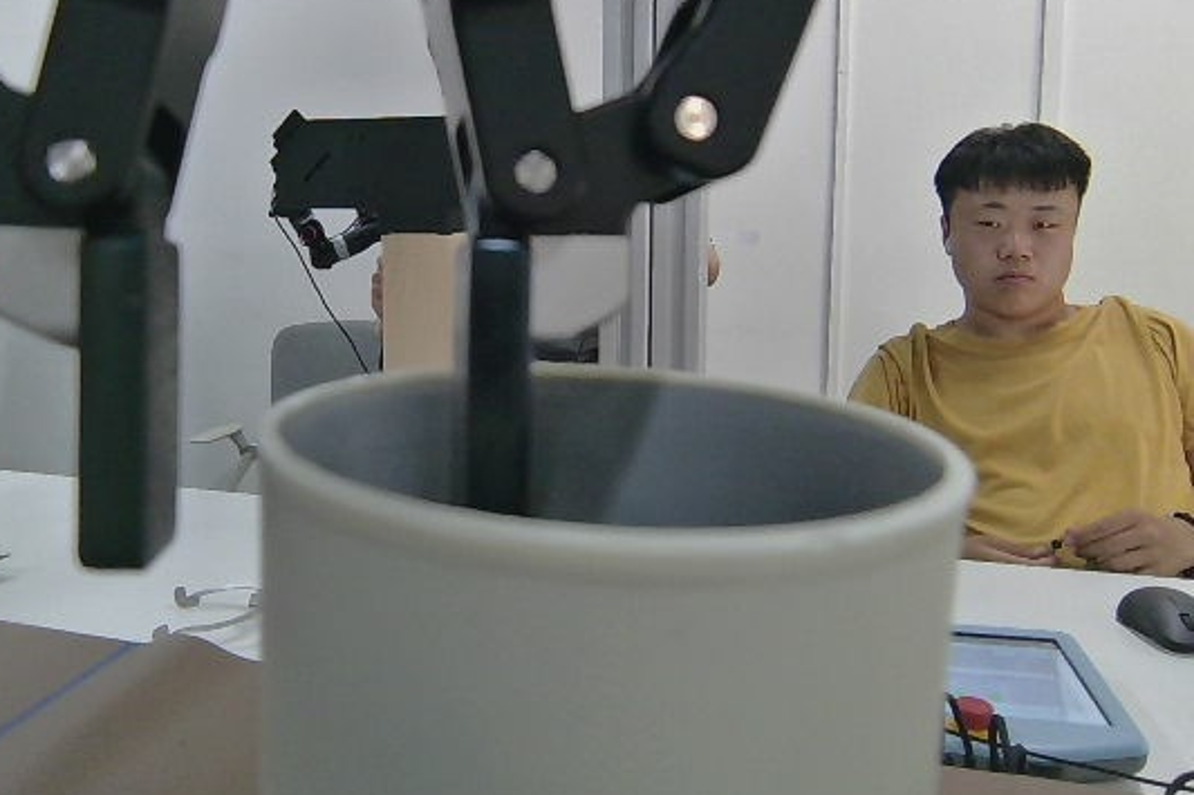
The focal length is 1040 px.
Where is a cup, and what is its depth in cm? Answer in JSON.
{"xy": [688, 652], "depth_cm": 9.0}
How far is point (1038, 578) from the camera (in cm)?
118.3
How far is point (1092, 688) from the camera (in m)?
0.850
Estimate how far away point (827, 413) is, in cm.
14.4
